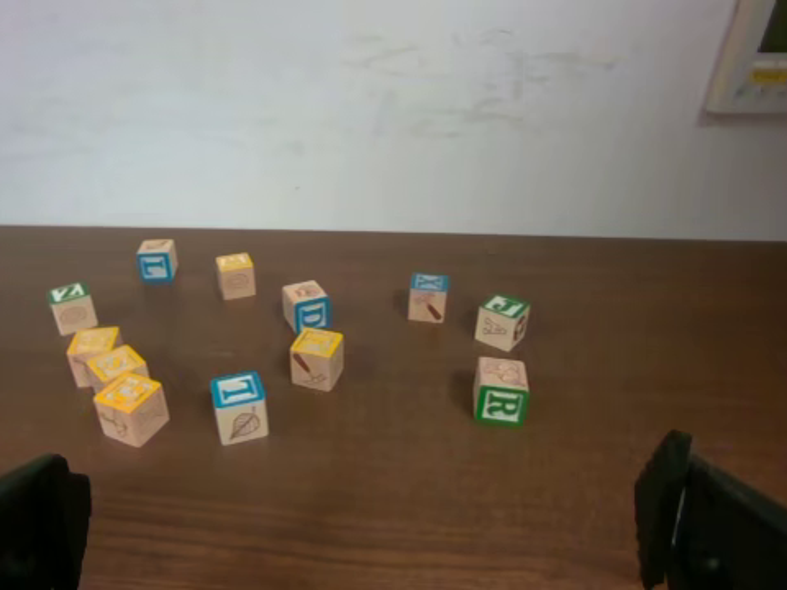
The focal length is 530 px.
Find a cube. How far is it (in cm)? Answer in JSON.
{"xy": [130, 402], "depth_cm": 32.6}
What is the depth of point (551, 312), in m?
0.475
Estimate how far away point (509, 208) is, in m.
0.610
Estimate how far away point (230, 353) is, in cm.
42.2
